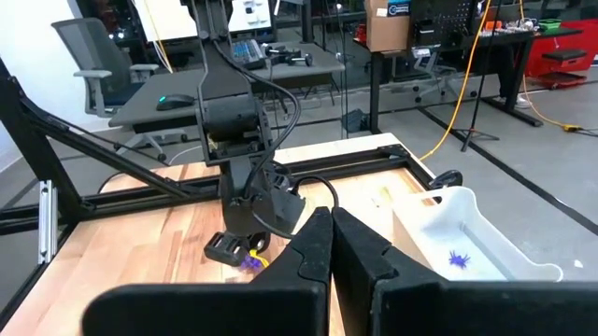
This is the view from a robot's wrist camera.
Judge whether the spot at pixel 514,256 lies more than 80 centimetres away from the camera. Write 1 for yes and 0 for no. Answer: 0
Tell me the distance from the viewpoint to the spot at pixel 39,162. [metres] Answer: 0.555
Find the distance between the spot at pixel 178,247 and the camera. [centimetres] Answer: 54.3
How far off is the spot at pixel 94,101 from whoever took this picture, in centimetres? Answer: 236.8
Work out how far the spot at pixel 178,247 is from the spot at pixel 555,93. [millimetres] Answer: 4019
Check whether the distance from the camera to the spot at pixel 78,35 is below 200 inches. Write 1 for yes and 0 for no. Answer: 1
